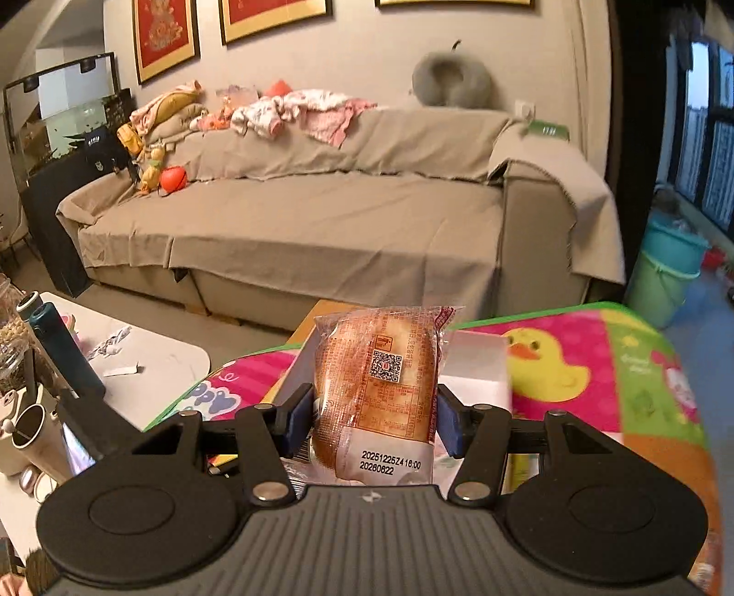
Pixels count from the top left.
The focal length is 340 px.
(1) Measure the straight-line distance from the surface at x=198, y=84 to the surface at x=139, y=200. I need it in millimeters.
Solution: Estimated: 766 mm.
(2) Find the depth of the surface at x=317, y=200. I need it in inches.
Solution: The camera is 42.3 in from the surface at x=317, y=200.
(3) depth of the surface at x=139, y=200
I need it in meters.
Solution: I'd estimate 1.469 m.
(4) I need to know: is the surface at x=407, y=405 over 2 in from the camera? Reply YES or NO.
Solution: YES.
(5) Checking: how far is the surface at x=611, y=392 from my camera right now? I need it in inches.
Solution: It's about 12.1 in away.
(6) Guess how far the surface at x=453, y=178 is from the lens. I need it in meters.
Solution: The camera is 1.185 m from the surface at x=453, y=178.
